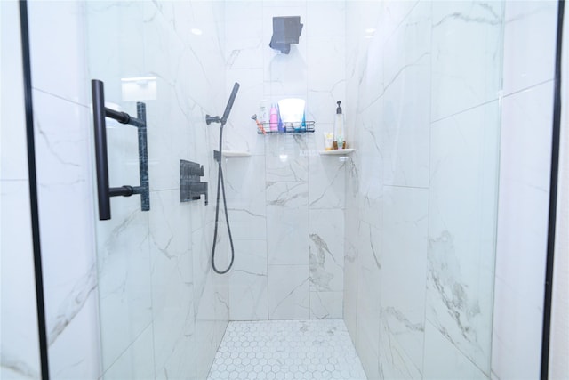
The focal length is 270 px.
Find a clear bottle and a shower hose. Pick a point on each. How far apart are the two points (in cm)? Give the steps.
Clear bottle: at (339, 129), depth ≈ 131.3 cm
Shower hose: at (217, 208), depth ≈ 125.6 cm
Offset across the image ≈ 68.2 cm
Depth offset = 131.3 - 125.6 = 5.7 cm
Total distance = sqrt(offset across the image^2 + depth offset^2) = sqrt(68.2^2 + 5.7^2) = 68.4 cm
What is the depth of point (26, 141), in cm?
45.0
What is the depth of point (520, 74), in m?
0.486
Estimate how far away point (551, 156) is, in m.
0.451
